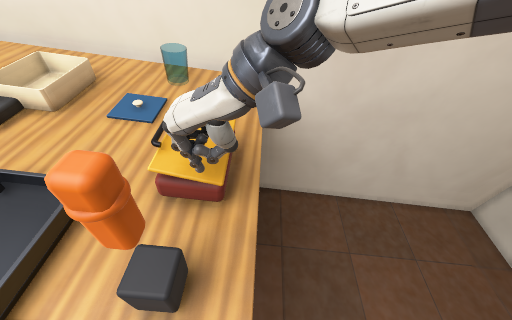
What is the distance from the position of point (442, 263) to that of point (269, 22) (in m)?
1.53

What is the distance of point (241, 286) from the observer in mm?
312

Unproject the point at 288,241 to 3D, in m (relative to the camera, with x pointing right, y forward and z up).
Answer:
(0.171, 1.140, -0.428)

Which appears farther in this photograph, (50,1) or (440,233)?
(440,233)

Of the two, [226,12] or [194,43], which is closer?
[226,12]

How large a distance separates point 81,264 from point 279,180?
3.508 ft

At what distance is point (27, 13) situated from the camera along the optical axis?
734 mm

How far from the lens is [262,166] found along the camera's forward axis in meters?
1.22

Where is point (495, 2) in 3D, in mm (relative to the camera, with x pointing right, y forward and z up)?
(122, 111, 80)

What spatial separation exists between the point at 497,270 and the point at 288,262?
1.15m

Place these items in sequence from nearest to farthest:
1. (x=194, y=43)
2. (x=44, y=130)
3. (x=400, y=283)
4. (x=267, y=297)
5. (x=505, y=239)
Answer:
(x=44, y=130) → (x=194, y=43) → (x=267, y=297) → (x=400, y=283) → (x=505, y=239)

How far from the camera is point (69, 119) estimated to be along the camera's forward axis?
0.51 m

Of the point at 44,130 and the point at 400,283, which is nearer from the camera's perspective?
the point at 44,130

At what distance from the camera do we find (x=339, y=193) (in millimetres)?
1365

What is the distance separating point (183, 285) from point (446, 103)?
3.724ft

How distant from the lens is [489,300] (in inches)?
41.51

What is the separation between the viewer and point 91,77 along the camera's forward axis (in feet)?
2.02

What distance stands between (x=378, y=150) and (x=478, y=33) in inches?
42.10

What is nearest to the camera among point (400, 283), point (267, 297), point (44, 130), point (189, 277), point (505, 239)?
point (189, 277)

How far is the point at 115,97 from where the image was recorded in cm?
58.9

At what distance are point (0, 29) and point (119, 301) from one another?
3.599 feet

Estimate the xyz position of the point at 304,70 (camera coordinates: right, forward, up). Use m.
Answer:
(0.184, 0.823, 0.339)

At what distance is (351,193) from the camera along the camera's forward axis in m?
1.36
